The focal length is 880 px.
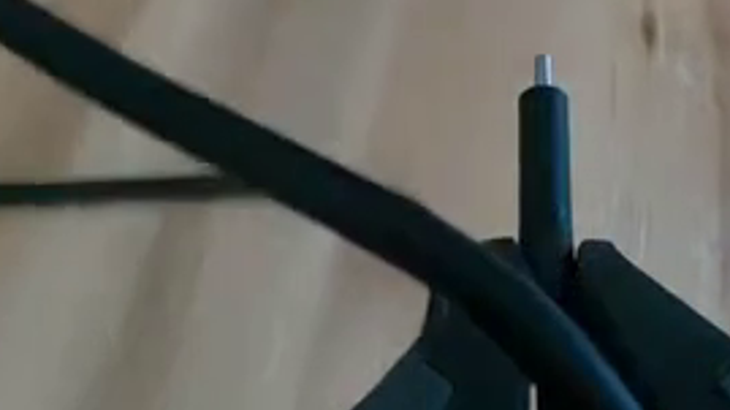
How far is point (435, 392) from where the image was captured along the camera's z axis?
6.8 cm

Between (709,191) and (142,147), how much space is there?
0.385 feet

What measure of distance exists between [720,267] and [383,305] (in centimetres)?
6.5

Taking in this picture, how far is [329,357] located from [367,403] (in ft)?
0.33

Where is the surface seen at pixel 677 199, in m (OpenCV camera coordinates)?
(0.063, -0.001, 0.173)

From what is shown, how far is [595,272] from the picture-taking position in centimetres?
9.2

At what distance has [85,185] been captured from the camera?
0.19m

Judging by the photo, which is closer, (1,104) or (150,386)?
(150,386)

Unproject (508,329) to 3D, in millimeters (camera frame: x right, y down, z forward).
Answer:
(13, 11, 77)

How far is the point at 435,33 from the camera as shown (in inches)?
7.71

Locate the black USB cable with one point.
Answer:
[66,77]

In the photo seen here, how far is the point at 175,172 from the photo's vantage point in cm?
18.7

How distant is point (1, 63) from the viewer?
20.3cm

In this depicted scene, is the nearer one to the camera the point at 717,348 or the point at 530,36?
the point at 717,348

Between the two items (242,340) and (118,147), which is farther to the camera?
(118,147)

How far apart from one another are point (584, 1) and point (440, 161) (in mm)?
53

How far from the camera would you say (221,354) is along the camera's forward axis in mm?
169

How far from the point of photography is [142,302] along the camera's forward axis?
0.17m
